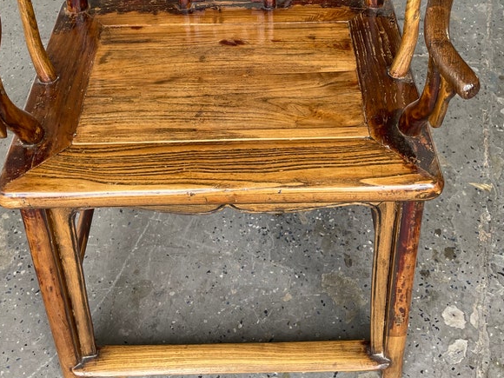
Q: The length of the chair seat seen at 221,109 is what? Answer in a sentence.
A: End to end, the chair seat seen at 221,109 spans about 0.56 m.
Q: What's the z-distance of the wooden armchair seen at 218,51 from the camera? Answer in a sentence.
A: The camera's distance to the wooden armchair seen at 218,51 comes out to 1.82 m.
